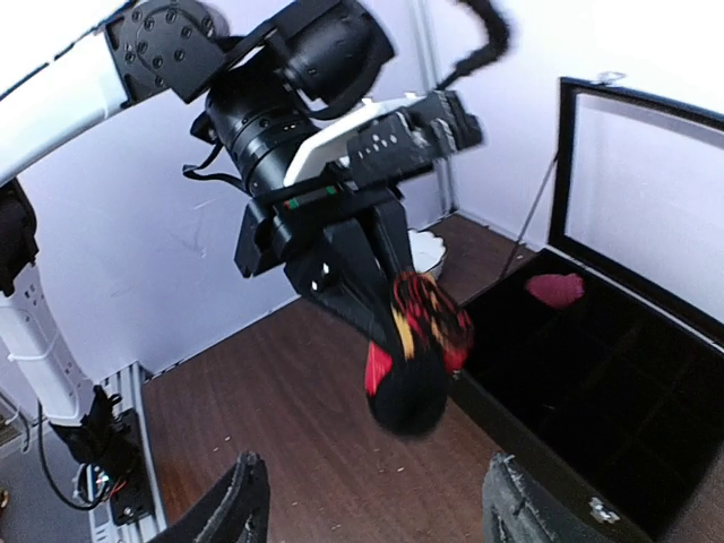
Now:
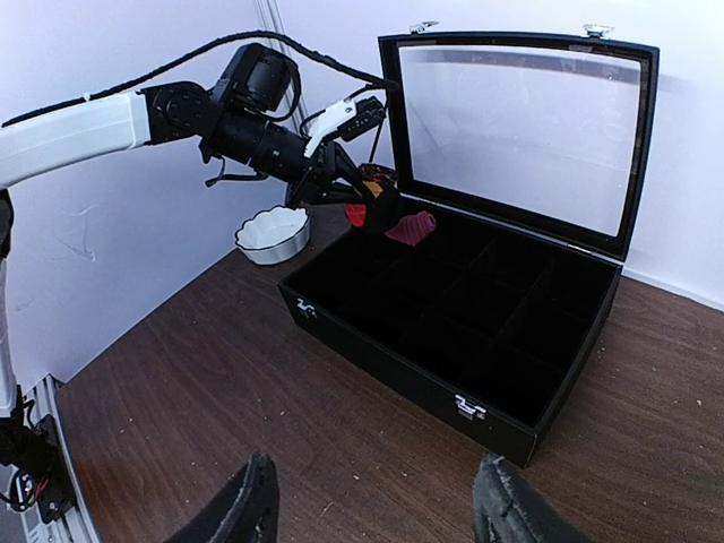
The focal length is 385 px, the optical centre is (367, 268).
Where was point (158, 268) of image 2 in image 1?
[272, 274]
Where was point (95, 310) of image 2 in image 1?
[197, 307]
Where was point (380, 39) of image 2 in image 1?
[562, 80]
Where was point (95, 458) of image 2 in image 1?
[181, 471]
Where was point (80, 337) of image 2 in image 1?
[177, 331]
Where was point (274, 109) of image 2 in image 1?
moved
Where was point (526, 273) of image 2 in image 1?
[665, 363]
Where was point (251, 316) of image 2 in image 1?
hidden
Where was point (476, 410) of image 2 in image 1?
[610, 516]
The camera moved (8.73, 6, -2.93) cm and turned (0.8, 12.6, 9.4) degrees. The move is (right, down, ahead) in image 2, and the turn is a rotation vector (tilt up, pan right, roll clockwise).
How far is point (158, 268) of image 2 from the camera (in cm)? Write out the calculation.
Match in image 1: (272, 274)
Lens distortion: too large to triangulate
Depth ≈ 66.7 cm
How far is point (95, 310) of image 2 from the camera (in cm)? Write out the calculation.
Match in image 1: (197, 307)
Lens distortion: too large to triangulate
Depth ≈ 58.9 cm
